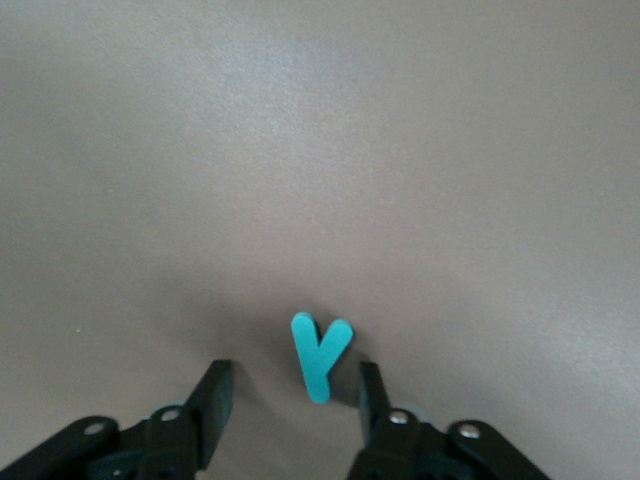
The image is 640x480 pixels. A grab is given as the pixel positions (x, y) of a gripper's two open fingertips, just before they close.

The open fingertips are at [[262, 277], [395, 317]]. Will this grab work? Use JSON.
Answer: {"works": false, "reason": "slips"}

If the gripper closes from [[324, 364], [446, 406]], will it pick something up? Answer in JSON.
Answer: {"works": false, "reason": "finger_hits_object"}

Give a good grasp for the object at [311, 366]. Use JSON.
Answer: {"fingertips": [[252, 330], [374, 372]]}

